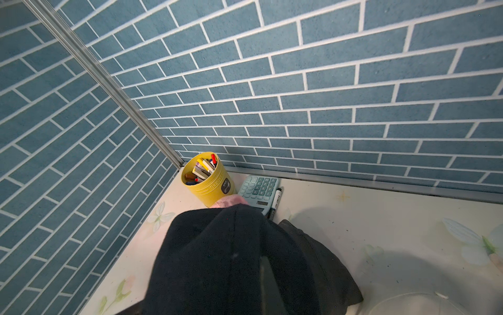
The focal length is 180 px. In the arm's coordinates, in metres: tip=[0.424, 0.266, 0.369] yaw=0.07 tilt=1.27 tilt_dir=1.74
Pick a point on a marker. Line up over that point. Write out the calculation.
Marker: at (278, 190)
Going straight down, the gripper lands: below the image
Gap right in the image ≈ -0.037 m
Gap up in the image ≈ 0.293 m
Image right, in the arm's axes = (cos(yaw), sin(yaw)) = (cos(0.07), sin(0.07)) = (0.998, 0.070)
Image up, in the arm's axes = (-sin(yaw), cos(yaw)) = (-0.070, 0.998)
Move = gap right * image right + gap up * image up = -0.037 * (0.998, 0.070) + 0.293 * (-0.070, 0.998) = (-0.057, 0.290) m
Target = tip + move = (0.424, 0.266) + (-0.057, 0.290) = (0.367, 0.556) m
Distance to move = sqrt((-0.057)^2 + 0.290^2) = 0.296 m
Already lined up (within 0.02 m)? 0.296 >= 0.02, so no
